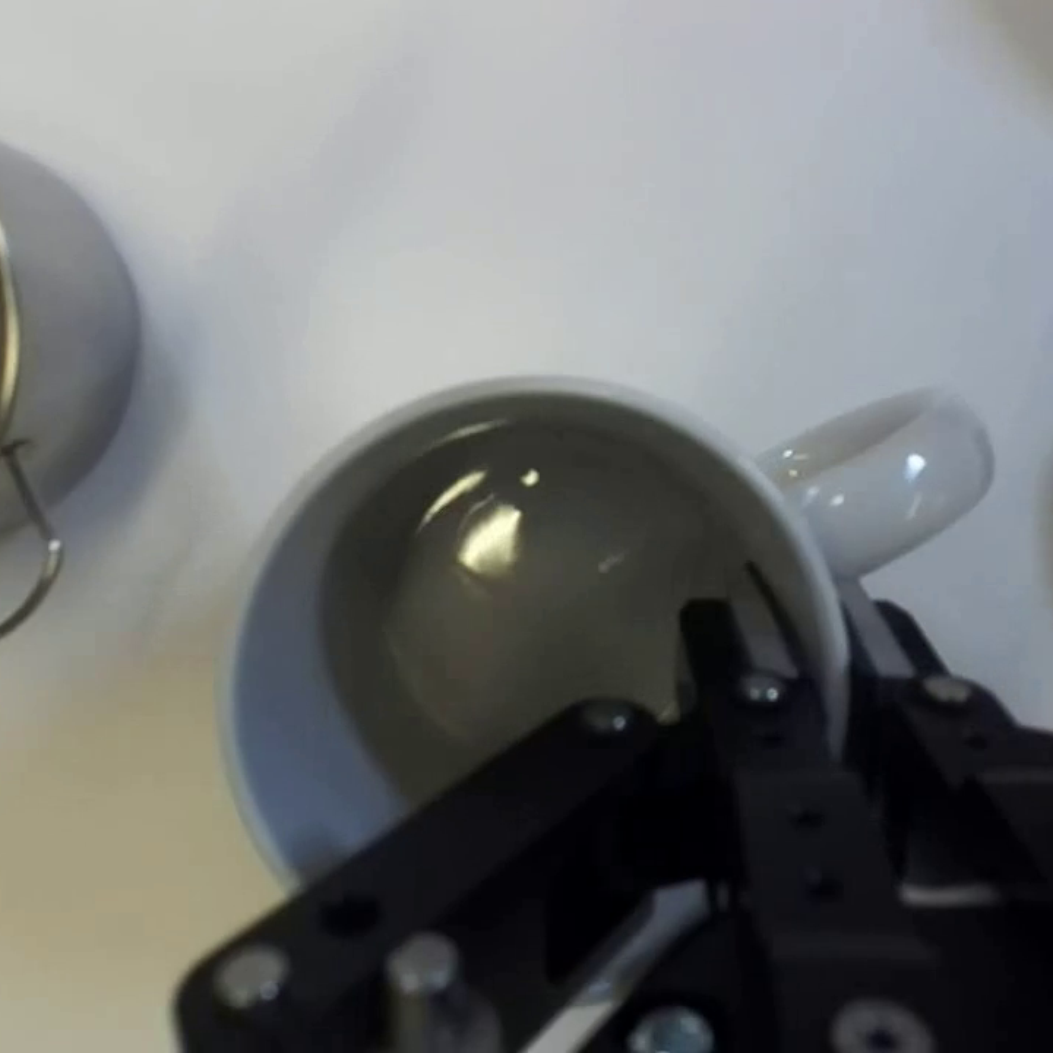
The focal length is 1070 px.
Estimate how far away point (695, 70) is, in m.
0.238
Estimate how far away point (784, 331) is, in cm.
24.5
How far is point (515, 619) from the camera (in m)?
0.212
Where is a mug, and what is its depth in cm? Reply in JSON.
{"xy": [492, 550], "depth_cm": 21.1}
